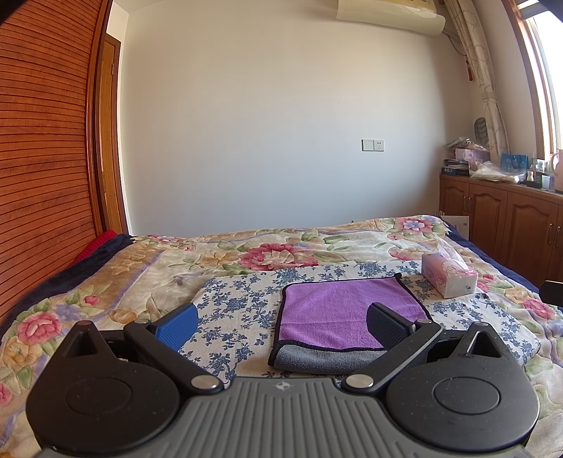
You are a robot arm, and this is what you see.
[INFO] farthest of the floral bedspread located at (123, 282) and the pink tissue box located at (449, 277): floral bedspread
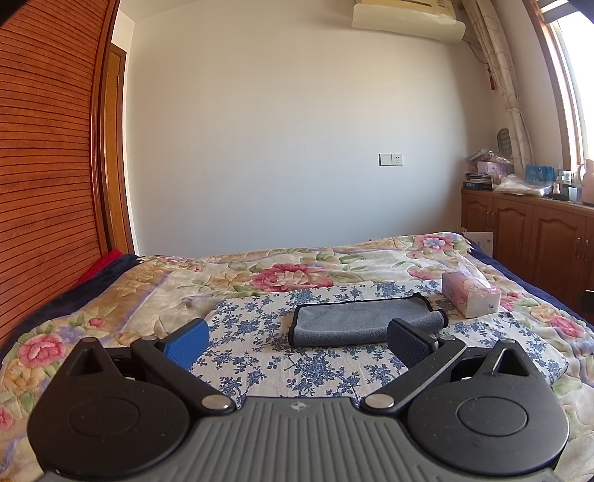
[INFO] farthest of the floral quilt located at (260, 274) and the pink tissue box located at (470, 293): floral quilt
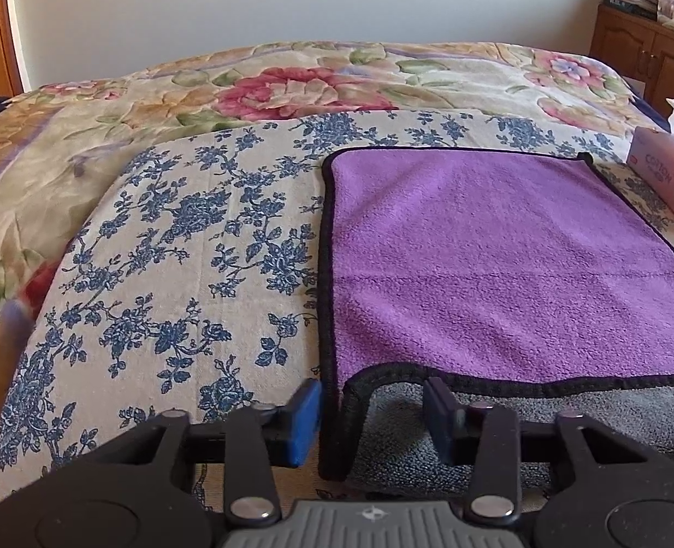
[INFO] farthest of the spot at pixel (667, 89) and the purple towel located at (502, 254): spot at pixel (667, 89)
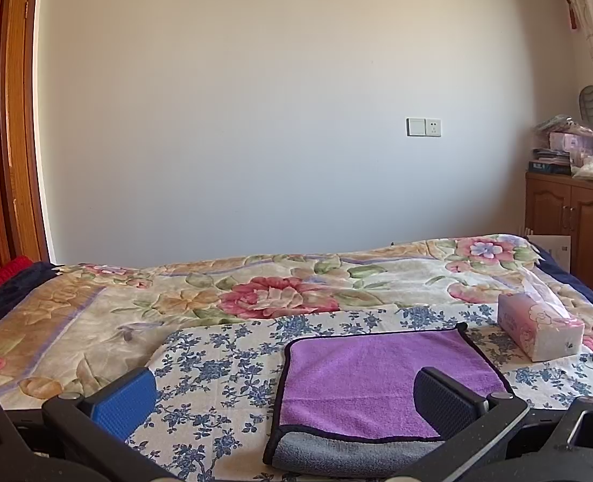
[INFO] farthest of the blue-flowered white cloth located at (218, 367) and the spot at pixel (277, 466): blue-flowered white cloth located at (218, 367)
